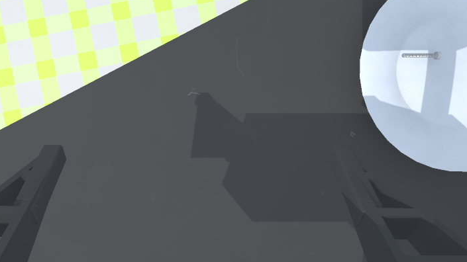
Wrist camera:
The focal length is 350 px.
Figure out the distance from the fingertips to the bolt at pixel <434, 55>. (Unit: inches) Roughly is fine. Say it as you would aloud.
Nine inches

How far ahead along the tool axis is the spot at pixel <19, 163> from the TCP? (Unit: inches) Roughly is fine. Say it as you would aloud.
Three inches

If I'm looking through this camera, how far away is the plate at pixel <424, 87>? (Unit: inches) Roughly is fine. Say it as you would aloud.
Ten inches

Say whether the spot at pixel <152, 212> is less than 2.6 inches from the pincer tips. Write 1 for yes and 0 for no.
0

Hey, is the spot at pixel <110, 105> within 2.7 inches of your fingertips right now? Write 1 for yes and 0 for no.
0

